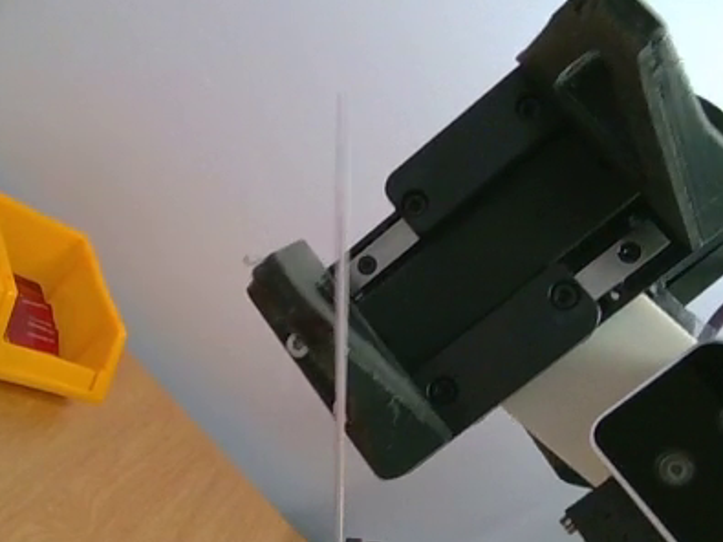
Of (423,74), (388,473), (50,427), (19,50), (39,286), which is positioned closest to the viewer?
(388,473)

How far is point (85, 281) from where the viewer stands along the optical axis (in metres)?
0.666

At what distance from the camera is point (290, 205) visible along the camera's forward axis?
76.4 centimetres

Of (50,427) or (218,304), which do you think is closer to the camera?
(50,427)

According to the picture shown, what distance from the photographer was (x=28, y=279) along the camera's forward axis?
0.681m

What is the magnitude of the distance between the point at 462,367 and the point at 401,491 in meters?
0.641

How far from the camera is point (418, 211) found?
0.668ft

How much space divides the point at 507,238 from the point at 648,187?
0.042 metres

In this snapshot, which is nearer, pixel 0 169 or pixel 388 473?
pixel 388 473

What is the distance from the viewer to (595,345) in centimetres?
21.0

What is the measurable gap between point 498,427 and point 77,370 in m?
0.435

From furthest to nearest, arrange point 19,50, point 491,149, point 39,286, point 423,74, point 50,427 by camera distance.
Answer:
1. point 19,50
2. point 423,74
3. point 39,286
4. point 50,427
5. point 491,149

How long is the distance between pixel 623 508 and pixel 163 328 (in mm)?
681

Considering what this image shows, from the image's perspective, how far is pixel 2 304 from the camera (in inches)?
20.74

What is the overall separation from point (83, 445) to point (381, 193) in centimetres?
38.0

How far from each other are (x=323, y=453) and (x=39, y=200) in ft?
1.400

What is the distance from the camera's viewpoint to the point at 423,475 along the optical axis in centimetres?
78.5

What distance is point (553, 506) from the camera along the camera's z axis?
0.772m

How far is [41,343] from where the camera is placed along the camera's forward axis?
61.7cm

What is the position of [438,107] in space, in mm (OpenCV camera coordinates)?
(76, -163, 735)

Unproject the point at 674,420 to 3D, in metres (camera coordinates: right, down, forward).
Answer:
(0.076, 0.036, 0.174)

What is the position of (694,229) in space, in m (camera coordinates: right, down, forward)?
(0.077, -0.009, 0.169)
